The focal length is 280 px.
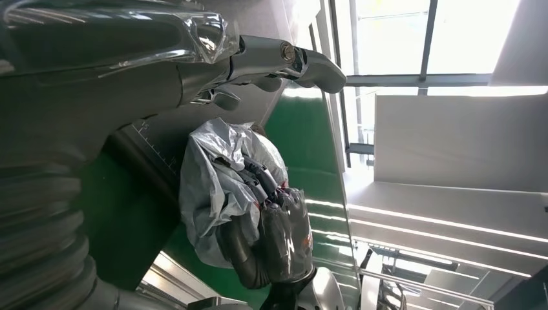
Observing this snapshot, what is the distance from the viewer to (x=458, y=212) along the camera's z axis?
4.150 meters

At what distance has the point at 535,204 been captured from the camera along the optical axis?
380.3cm

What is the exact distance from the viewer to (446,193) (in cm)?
422.5

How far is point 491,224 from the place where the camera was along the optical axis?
13.069 ft

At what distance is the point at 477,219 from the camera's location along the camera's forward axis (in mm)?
4054

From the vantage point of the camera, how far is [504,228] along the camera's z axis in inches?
154.49

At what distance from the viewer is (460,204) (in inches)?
163.19

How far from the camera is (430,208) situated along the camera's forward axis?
4.304 metres

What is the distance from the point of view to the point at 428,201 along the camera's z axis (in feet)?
14.204
